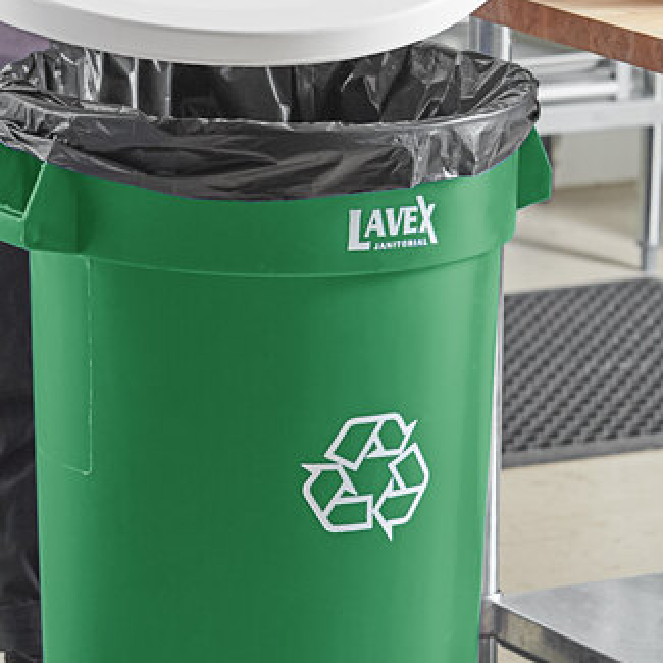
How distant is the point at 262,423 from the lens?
3.66m

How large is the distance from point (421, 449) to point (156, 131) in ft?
1.46

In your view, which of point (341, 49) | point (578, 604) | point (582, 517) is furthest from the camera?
point (582, 517)

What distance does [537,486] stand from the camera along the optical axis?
590cm

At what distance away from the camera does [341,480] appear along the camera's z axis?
371 cm

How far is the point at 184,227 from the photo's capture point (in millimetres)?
3608

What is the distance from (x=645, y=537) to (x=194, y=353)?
6.65 ft

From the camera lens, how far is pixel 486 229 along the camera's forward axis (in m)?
3.79

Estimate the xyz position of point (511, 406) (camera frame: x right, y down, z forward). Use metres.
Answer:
(0.31, 0.13, 6.43)

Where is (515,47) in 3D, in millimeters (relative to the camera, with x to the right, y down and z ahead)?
(367, -566, 7513)

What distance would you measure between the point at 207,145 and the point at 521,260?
4190 millimetres

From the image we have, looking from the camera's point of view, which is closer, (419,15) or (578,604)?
(419,15)

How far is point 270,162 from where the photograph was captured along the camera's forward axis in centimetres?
357

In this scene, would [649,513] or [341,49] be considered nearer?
[341,49]

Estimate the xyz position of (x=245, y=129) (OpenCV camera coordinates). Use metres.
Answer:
(-0.08, -0.19, 3.56)

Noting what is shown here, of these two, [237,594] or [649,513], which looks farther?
[649,513]

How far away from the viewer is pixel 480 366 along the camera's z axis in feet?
12.8

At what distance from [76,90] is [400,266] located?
0.62 m

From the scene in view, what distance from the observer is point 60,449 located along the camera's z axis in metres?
3.87

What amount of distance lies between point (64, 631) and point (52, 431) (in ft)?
0.74

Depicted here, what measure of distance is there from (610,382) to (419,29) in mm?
3095

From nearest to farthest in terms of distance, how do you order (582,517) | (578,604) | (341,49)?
(341,49)
(578,604)
(582,517)

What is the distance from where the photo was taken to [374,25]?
353 centimetres
